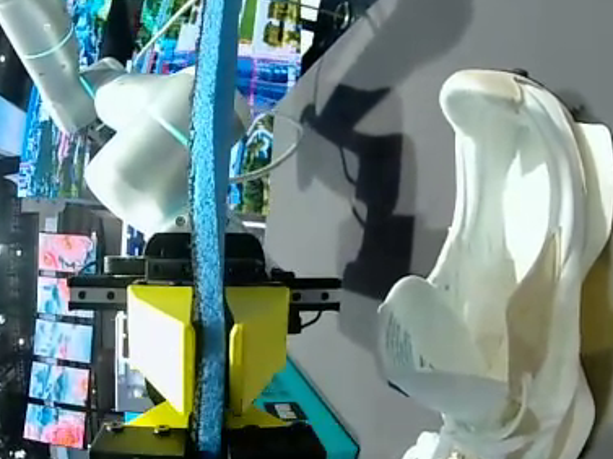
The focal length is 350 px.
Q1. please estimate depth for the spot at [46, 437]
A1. 4.38 m

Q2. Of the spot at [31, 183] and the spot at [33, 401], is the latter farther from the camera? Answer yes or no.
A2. yes

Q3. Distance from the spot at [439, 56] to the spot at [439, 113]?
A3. 0.07 m

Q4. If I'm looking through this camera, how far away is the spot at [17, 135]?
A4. 4.17 m

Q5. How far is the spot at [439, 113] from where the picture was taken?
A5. 0.33 m

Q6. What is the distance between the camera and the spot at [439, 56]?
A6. 0.32 m

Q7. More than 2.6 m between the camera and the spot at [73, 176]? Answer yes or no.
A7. no

